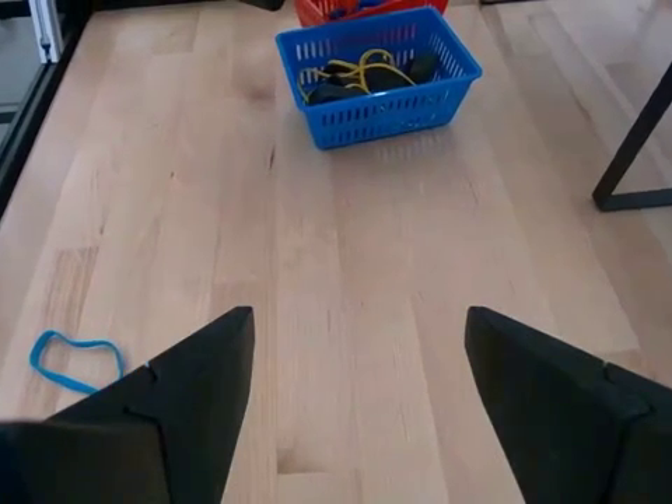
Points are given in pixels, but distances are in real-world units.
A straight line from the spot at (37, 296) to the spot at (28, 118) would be 21.7 centimetres long.
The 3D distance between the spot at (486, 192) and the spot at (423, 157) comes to 6.2 centimetres.
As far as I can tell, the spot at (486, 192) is 37.1 centimetres from the camera.
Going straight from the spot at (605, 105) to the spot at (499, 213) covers 17.4 centimetres.
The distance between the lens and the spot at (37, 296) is 33.1 centimetres.
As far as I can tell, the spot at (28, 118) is 44.1 centimetres from the camera.
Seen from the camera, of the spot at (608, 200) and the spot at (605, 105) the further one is the spot at (605, 105).
